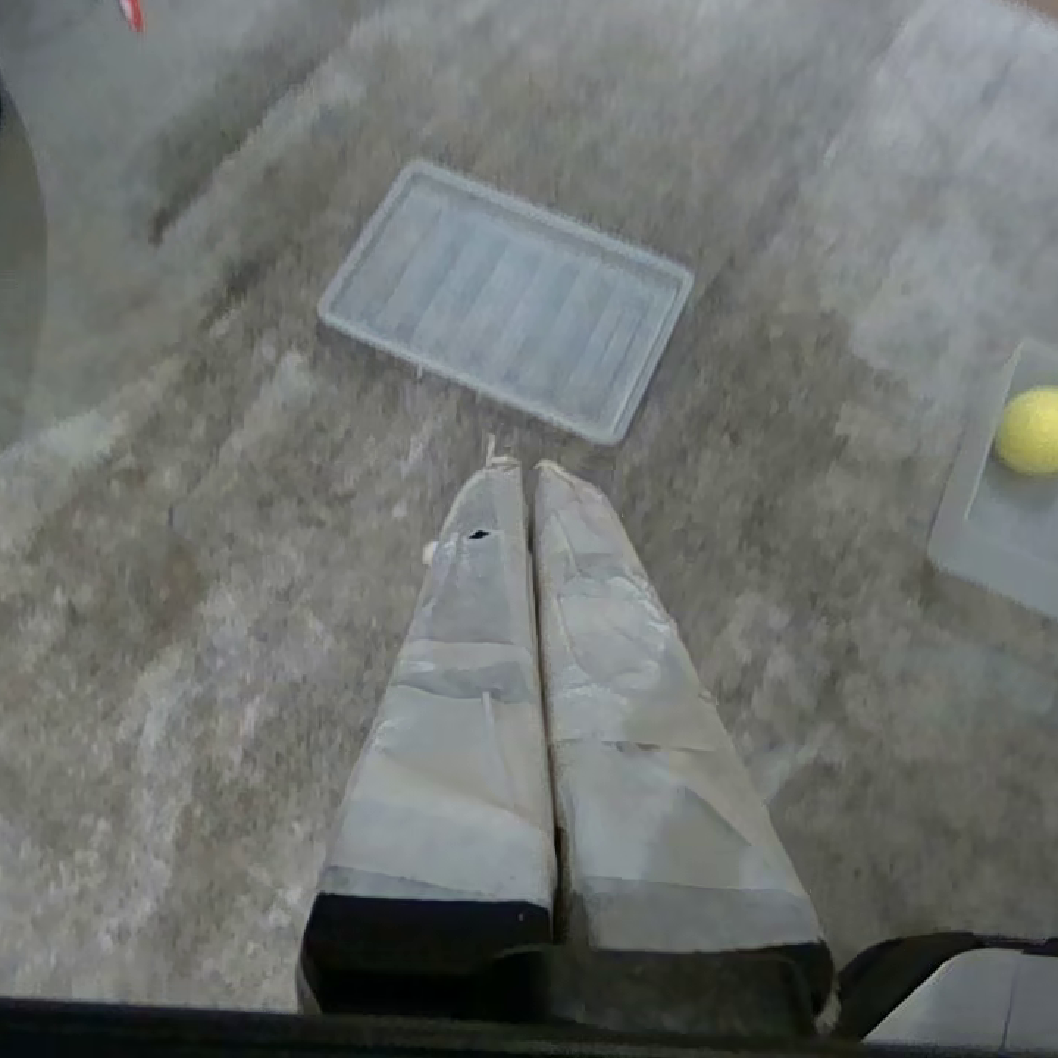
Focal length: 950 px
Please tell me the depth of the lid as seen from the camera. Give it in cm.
79.5
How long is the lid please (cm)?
27.3
